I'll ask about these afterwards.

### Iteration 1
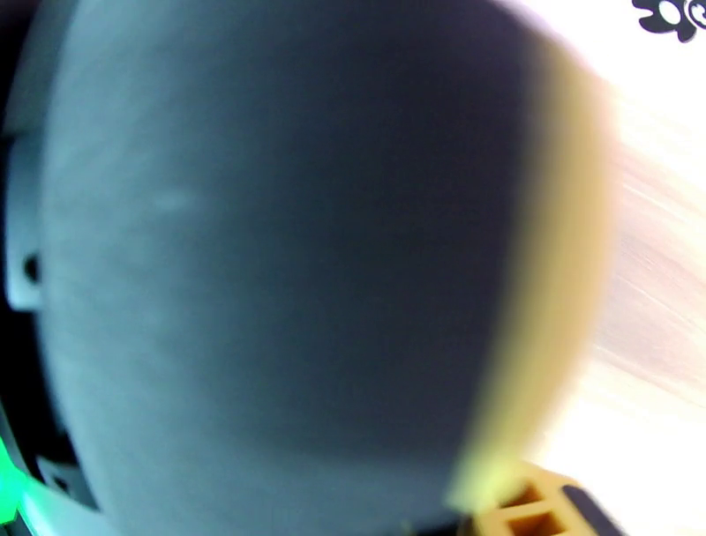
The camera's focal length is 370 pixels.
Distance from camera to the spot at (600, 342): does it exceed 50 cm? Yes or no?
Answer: No

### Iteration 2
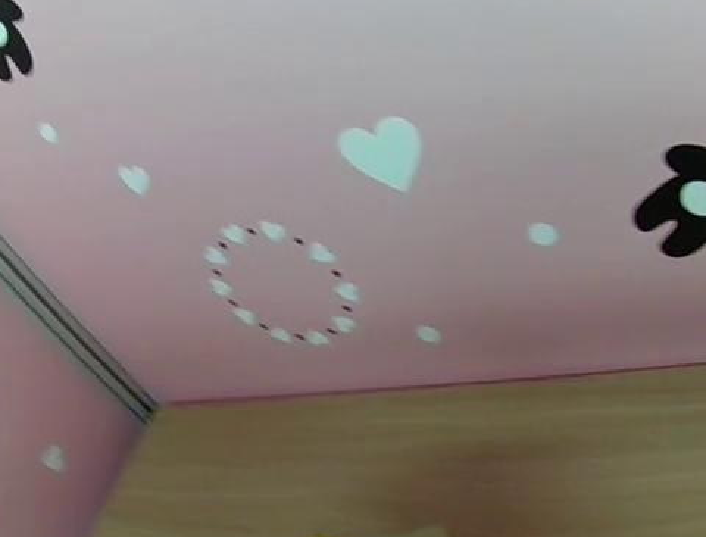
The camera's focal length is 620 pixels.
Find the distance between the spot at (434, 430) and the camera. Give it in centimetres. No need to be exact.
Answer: Measured from the camera, the spot at (434, 430) is 60 cm away.
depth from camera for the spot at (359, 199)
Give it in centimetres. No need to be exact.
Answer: Looking through the camera, the spot at (359, 199) is about 53 cm away.

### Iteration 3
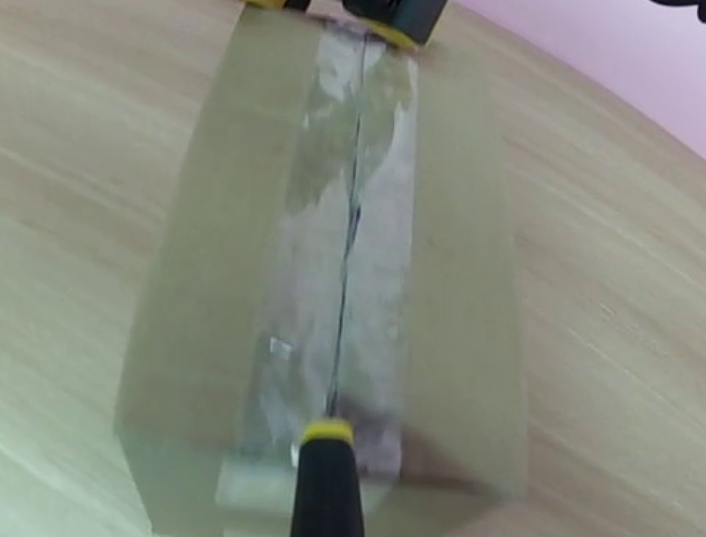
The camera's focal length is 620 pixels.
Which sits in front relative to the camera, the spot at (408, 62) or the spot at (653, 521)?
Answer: For the spot at (408, 62) versus the spot at (653, 521), closer to the camera is the spot at (408, 62).
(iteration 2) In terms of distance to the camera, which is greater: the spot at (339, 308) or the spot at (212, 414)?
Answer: Measured from the camera, the farther of the spot at (339, 308) and the spot at (212, 414) is the spot at (212, 414).

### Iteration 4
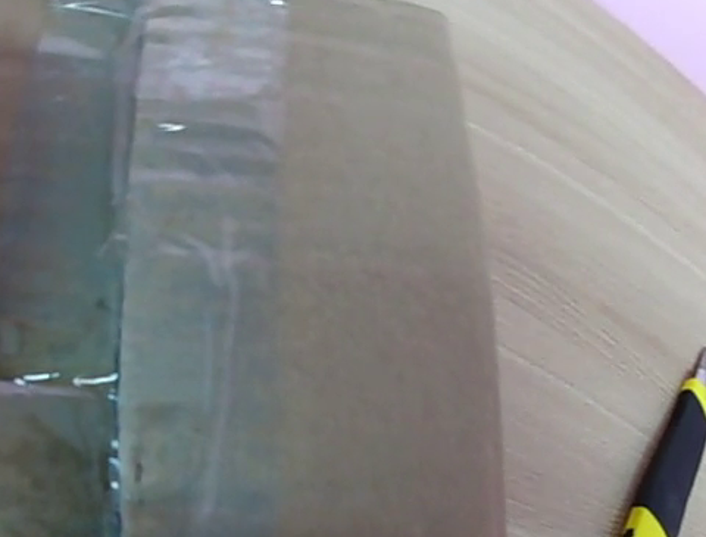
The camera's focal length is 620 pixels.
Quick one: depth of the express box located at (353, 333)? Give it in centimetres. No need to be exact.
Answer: The camera is separated from the express box located at (353, 333) by 10 cm.
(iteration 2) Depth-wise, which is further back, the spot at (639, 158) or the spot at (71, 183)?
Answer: As for the spot at (639, 158) and the spot at (71, 183), the farther away is the spot at (71, 183).
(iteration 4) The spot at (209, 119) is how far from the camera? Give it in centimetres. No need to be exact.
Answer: By my estimate, the spot at (209, 119) is 10 cm from the camera.
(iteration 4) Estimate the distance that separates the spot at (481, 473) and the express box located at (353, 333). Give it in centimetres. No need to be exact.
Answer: The direct distance between the spot at (481, 473) and the express box located at (353, 333) works out to 3 cm.
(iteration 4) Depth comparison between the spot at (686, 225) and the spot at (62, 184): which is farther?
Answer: Of the spot at (686, 225) and the spot at (62, 184), the more distant from the viewpoint is the spot at (686, 225).
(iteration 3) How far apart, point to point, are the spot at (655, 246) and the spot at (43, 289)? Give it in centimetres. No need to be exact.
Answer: The 3D distance between the spot at (655, 246) and the spot at (43, 289) comes to 50 cm.
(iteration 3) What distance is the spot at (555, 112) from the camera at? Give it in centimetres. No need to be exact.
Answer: From the lens, the spot at (555, 112) is about 57 cm away.
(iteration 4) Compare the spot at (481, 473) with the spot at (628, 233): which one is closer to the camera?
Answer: Of the spot at (628, 233) and the spot at (481, 473), the one nearer the lens is the spot at (481, 473).
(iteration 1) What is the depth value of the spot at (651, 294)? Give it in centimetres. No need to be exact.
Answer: Relative to the camera, the spot at (651, 294) sits at a depth of 32 cm.
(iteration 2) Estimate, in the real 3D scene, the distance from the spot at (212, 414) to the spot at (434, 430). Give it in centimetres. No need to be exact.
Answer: The estimated distance from the spot at (434, 430) to the spot at (212, 414) is 33 cm.
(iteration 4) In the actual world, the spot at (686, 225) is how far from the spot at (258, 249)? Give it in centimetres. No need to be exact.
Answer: In the real scene, the spot at (686, 225) and the spot at (258, 249) are separated by 39 cm, point to point.
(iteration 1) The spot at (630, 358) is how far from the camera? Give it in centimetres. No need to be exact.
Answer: The scene depth at the spot at (630, 358) is 30 cm.
